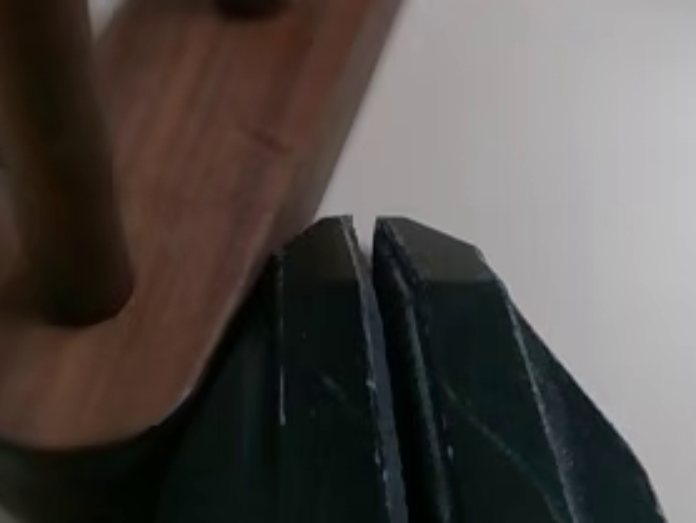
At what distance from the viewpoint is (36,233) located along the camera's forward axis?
75mm

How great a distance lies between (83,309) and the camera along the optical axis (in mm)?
81

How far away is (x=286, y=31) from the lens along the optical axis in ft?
0.336

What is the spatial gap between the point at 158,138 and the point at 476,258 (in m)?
0.032

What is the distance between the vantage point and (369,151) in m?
0.120

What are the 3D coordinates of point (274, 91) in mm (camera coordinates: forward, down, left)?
(98, -17, 7)

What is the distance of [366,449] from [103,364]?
1.05 inches

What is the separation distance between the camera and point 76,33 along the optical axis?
0.207 ft

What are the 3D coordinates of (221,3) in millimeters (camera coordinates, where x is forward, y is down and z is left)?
(103, -27, 13)

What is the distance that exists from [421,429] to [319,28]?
0.169 ft

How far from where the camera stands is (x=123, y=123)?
0.307ft

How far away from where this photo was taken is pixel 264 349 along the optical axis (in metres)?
0.074

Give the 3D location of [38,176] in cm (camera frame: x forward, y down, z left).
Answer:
(7.0, -0.6, 2.2)

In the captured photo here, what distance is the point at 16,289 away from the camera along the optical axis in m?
0.084

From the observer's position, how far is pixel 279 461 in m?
0.064

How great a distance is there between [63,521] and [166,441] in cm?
1.4
